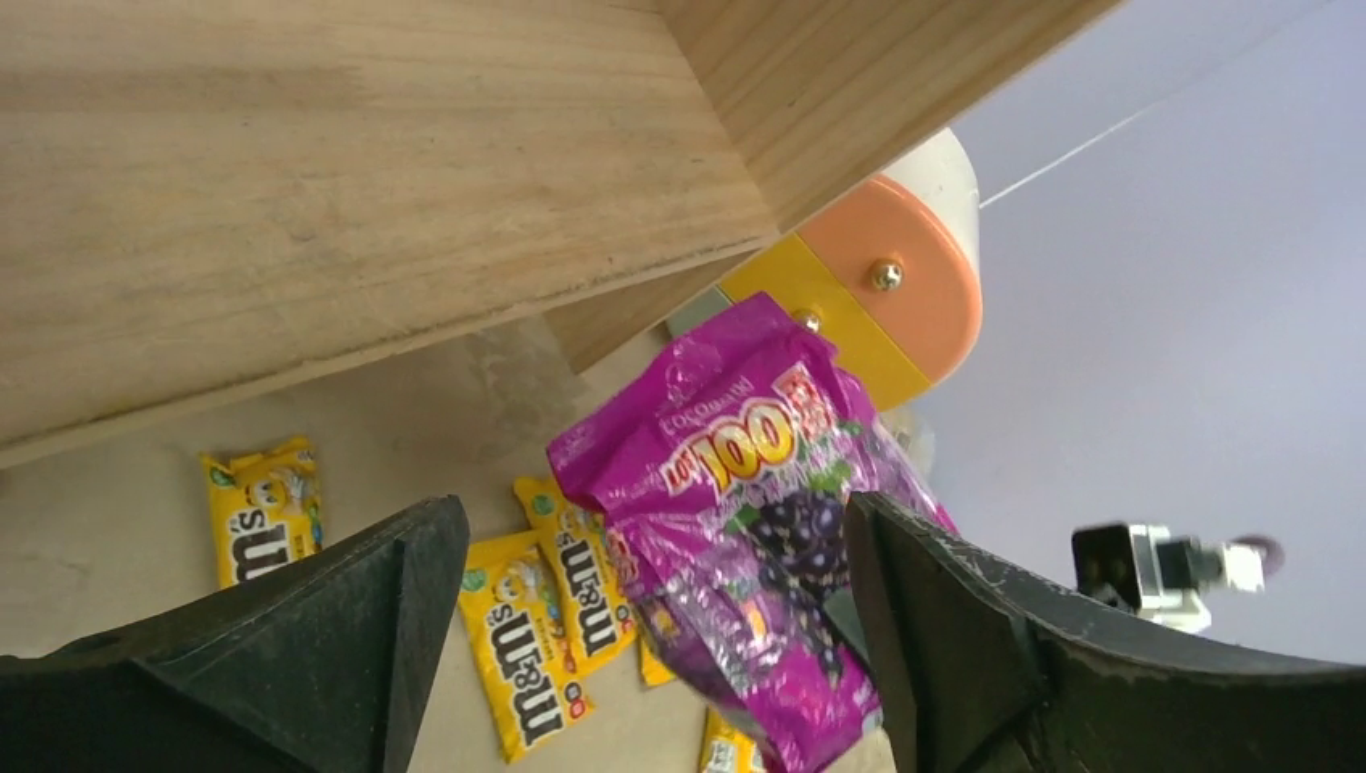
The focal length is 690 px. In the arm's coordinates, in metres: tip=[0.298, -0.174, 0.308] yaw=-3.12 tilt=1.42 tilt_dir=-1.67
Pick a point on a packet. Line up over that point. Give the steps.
Packet: at (263, 487)
Spot straight below the gripper: (485, 588)
Error right in the picture ≈ -0.042 m
Error up in the picture ≈ 0.080 m
Picture right, in the arm's axes = (cos(yaw), sin(yaw)) = (cos(-3.12), sin(-3.12)) = (-1.000, -0.022)
Picture up, in the arm's axes = (-sin(yaw), cos(yaw)) = (0.022, -1.000)
Move = error right · picture right + error up · picture up = -0.042 · (-1.000, -0.022) + 0.080 · (0.022, -1.000) = (0.044, -0.079) m
Target = tip + move = (0.298, -0.174) + (0.044, -0.079) = (0.342, -0.253) m
Distance to move = √(0.044² + (-0.079)²) = 0.090 m
Lined up before moving (within 0.02 m)? 0.090 ≥ 0.02, so no
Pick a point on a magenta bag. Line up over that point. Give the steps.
Magenta bag: at (719, 459)
Spot straight below the gripper: (485, 588)
Error right in the picture ≈ 0.078 m
Error up in the picture ≈ 0.060 m
Picture right, in the arm's axes = (cos(yaw), sin(yaw)) = (cos(-3.12), sin(-3.12)) = (-1.000, -0.022)
Picture up, in the arm's axes = (-sin(yaw), cos(yaw)) = (0.022, -1.000)
Move = error right · picture right + error up · picture up = 0.078 · (-1.000, -0.022) + 0.060 · (0.022, -1.000) = (-0.077, -0.062) m
Target = tip + move = (0.298, -0.174) + (-0.077, -0.062) = (0.221, -0.236) m
Distance to move = √((-0.077)² + (-0.062)²) = 0.099 m
Lined up before moving (within 0.02 m)? 0.099 ≥ 0.02, so no
